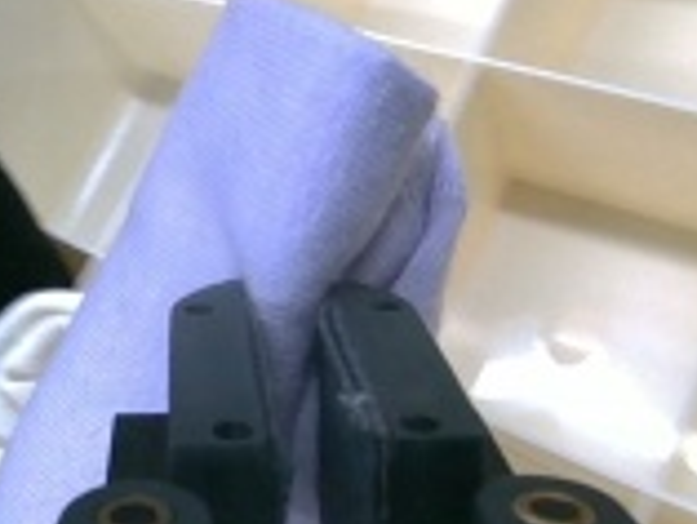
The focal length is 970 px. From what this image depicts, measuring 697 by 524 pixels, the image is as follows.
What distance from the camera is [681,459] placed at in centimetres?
19.7

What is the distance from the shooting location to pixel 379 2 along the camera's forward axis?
0.26m

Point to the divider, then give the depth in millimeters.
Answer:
[685,108], 172 millimeters

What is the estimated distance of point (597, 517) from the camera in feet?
0.22

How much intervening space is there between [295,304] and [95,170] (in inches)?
7.18

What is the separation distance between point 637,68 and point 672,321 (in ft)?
0.20

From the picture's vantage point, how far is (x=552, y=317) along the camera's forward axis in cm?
21.5

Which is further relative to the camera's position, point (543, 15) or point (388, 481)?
point (543, 15)

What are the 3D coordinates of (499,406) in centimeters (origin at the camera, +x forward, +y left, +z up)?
(20.9, -3.1, -3.1)

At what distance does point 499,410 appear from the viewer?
209 mm

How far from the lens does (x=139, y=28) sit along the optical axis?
0.24 meters

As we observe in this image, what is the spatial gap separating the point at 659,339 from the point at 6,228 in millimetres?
132

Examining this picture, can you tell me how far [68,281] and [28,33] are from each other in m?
0.08

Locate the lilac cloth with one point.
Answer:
[259, 242]

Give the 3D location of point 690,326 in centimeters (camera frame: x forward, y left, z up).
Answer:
(20.6, -6.7, -1.3)

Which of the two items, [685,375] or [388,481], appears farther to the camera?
[685,375]

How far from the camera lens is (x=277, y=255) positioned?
96 mm

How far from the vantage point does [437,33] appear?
0.823 feet
